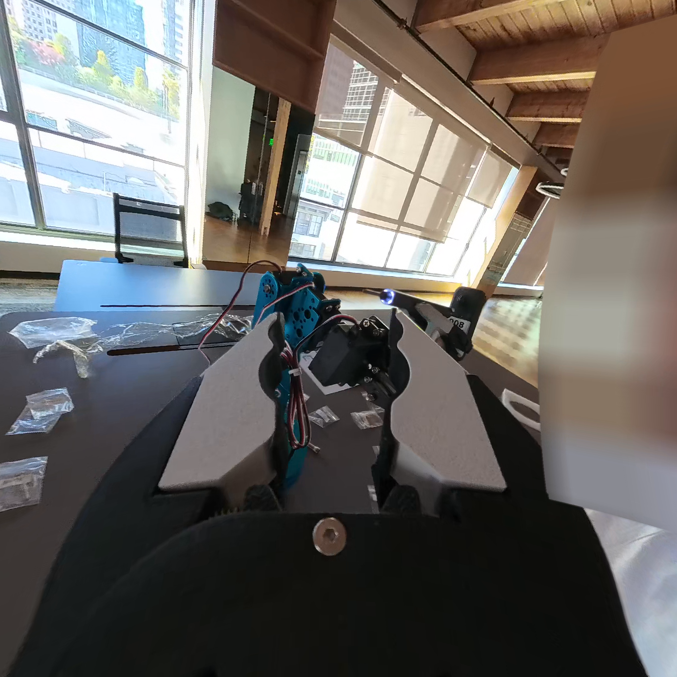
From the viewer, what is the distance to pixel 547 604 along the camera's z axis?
0.043 m

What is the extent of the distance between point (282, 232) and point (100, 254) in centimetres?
175.4

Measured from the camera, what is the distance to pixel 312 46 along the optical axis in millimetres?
2678

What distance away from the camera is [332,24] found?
8.174 feet

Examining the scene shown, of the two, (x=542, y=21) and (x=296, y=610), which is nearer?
(x=296, y=610)

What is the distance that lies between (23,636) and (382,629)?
0.372 meters

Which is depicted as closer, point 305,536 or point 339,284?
point 305,536

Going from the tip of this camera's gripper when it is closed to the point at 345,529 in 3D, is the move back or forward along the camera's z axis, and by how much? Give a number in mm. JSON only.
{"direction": "back", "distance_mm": 101}

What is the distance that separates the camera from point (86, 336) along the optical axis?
528mm

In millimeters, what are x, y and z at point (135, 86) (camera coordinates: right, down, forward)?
(-1763, -2191, 2467)

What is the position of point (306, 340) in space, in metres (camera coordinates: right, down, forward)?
(-0.025, 0.002, 0.223)

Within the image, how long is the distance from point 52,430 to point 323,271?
3996 mm

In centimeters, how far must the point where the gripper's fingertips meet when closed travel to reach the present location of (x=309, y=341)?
8.2

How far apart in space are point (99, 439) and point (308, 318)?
36.0cm

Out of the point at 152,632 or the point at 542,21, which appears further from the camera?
the point at 542,21

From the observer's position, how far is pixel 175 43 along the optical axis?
2452 millimetres

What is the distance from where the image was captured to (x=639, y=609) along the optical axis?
0.300 meters

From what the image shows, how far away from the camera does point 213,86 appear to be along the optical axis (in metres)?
2.270

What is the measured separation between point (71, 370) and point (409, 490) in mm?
602

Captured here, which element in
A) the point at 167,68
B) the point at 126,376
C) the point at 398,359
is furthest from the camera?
the point at 167,68

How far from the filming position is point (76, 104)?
234.3 centimetres

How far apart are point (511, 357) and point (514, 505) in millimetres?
4898

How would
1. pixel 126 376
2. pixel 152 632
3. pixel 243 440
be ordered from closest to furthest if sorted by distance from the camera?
1. pixel 152 632
2. pixel 243 440
3. pixel 126 376

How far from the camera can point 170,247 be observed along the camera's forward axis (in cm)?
221.7

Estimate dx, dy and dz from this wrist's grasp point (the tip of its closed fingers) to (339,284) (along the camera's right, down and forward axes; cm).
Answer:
(0.9, -85.3, 442.8)

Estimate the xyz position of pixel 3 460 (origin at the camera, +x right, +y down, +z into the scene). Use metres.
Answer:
(-0.385, 0.140, 0.327)

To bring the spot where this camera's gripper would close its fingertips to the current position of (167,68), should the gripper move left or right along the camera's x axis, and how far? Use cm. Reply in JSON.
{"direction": "left", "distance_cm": 151.2}
